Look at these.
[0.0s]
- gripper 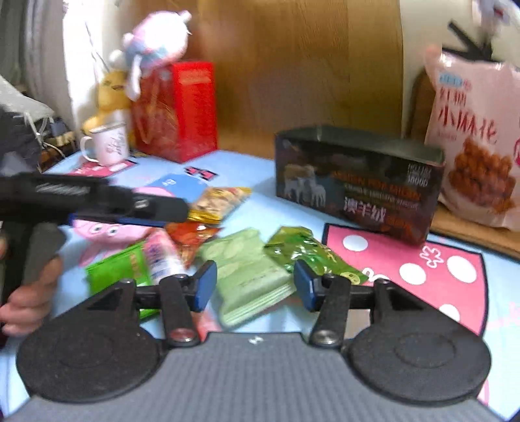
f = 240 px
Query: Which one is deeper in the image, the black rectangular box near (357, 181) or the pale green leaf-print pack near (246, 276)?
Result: the black rectangular box
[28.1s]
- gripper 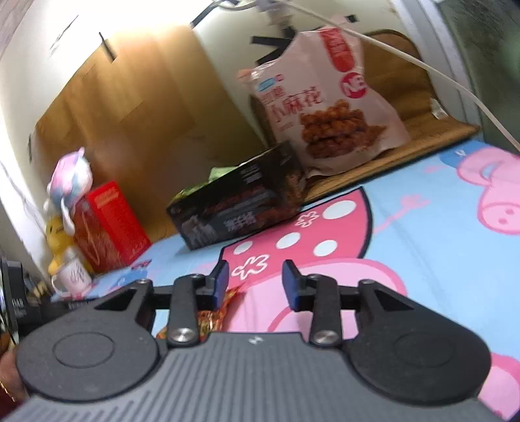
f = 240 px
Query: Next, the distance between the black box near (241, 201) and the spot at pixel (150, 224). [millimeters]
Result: 376mm
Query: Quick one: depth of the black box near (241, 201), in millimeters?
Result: 310mm
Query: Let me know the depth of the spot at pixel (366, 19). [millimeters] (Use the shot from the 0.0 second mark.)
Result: 257mm
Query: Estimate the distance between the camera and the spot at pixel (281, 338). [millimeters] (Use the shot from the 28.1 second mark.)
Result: 56mm
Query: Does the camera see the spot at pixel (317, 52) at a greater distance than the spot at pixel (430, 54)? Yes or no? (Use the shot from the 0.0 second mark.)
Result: yes
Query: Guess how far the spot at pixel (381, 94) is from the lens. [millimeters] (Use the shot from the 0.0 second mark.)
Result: 318mm
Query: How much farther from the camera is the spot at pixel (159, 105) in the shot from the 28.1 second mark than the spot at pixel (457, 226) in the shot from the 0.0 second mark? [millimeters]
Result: 231mm
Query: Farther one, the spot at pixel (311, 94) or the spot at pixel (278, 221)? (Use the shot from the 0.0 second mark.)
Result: the spot at pixel (311, 94)
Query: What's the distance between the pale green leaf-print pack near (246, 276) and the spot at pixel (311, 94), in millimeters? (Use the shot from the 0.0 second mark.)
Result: 341mm
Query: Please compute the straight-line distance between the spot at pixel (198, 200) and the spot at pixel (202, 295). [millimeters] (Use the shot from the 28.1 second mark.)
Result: 254mm
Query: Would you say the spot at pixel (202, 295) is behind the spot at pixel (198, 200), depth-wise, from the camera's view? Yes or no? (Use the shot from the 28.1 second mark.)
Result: no
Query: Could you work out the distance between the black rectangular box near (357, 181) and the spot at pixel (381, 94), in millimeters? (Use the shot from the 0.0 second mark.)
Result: 202mm
